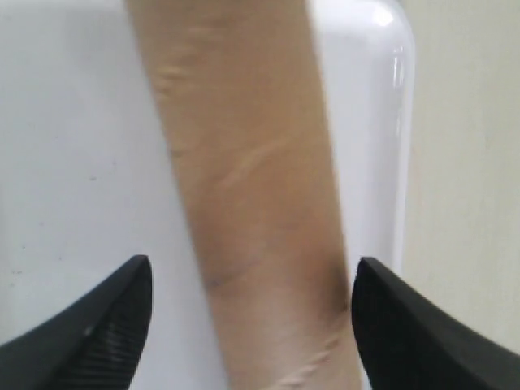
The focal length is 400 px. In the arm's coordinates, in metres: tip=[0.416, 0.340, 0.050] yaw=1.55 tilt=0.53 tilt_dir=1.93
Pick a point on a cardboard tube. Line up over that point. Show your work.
Cardboard tube: pixel (230, 64)
Going straight down, the gripper lands at: (202, 240)
Offset right in the image: about 0.010 m
Offset up in the image: about 0.068 m
Image right, in the arm's axes = (cos(yaw), sin(yaw)) = (cos(1.55), sin(1.55)) = (0.021, 1.000)
Image up, in the arm's axes = (-sin(yaw), cos(yaw)) = (-1.000, 0.021)
Move = offset right * image right + offset up * image up = 0.010 * (0.021, 1.000) + 0.068 * (-1.000, 0.021) = (-0.068, 0.011) m
Goal = tip + move = (0.416, 0.340) + (-0.068, 0.011) = (0.348, 0.351) m
Length of the move = sqrt((-0.068)^2 + 0.011^2) = 0.069 m
Lined up before the move (within 0.02 m)? 0.069 >= 0.02, so no
